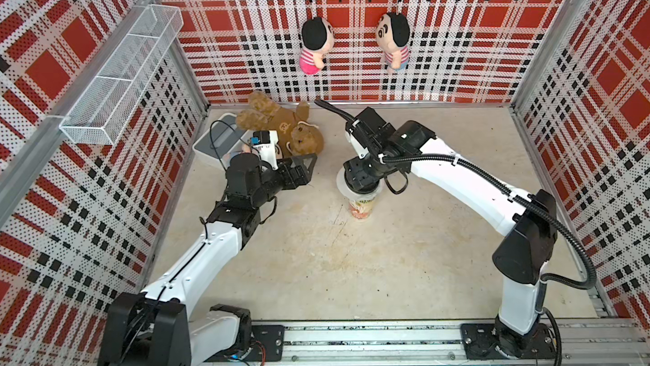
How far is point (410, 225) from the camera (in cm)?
93.3
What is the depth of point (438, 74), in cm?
121.0
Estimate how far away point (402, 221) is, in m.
0.946
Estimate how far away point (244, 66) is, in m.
1.159
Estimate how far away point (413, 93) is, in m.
1.282
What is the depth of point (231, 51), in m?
1.109
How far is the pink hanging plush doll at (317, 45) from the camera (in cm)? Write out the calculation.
True size ≈ 16.7 cm
Opposite edges: (317, 16), (317, 74)
Size in the image = 74 - 16 = 58 px
Focal length ≈ 330 px
Distance = focal length · true size / size in the image = 330 · 16.7 / 58 = 95.0 cm
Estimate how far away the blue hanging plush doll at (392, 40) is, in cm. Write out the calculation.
True size ≈ 15.7 cm
Opposite edges: (392, 12), (392, 67)
Size in the image = 67 - 12 = 55 px
Distance = focal length · true size / size in the image = 330 · 15.7 / 55 = 94.2 cm
